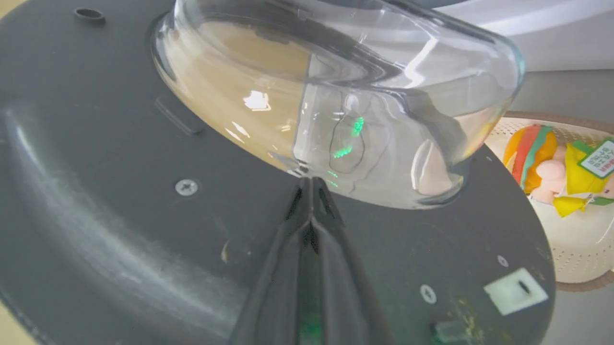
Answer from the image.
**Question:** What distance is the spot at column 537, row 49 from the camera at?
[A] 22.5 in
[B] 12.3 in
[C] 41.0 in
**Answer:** B

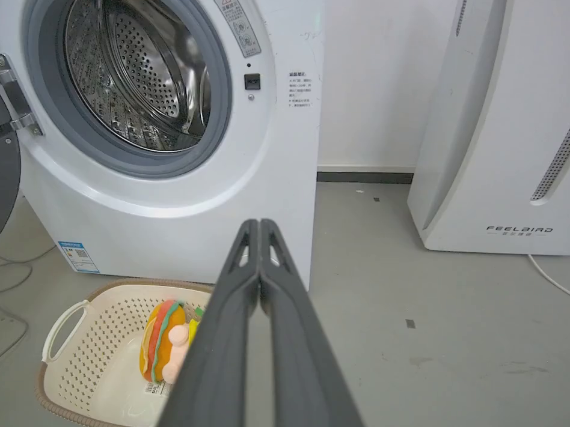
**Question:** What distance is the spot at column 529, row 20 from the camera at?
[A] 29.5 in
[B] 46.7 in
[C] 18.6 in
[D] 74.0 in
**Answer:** C

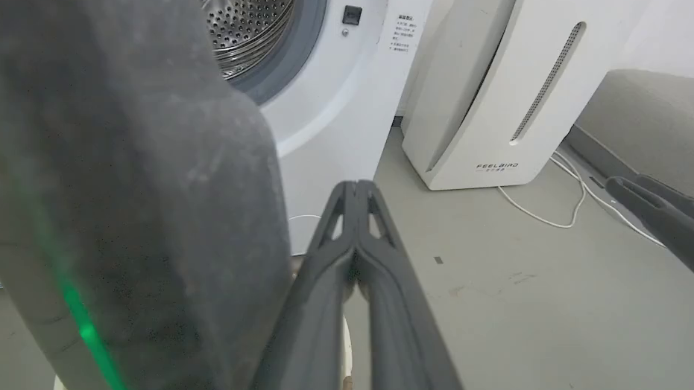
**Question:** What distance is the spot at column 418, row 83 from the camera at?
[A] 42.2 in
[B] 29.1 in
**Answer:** A

